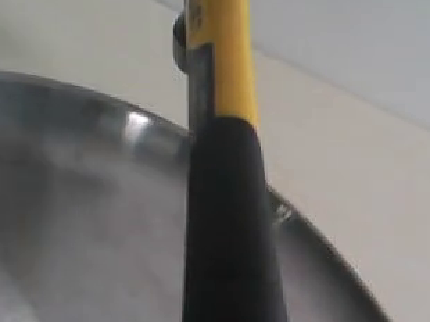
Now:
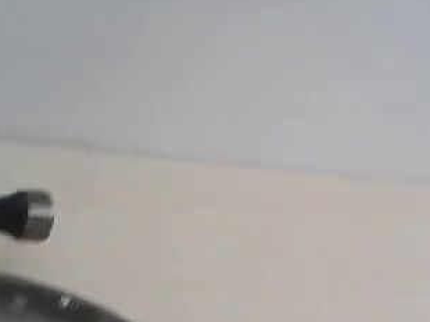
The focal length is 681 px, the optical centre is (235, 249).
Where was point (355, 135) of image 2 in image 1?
out of view
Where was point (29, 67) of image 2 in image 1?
out of view
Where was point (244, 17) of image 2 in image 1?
out of view
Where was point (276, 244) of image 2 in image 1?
out of view
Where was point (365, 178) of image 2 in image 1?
out of view
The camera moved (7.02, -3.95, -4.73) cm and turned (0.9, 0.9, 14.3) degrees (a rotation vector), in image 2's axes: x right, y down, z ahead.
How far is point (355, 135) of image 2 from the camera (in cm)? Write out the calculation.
Match in image 1: out of view, so can't triangulate
Estimated depth ≈ 49.2 cm
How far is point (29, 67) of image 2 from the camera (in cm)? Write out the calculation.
Match in image 1: out of view, so can't triangulate
Estimated depth ≈ 35.4 cm
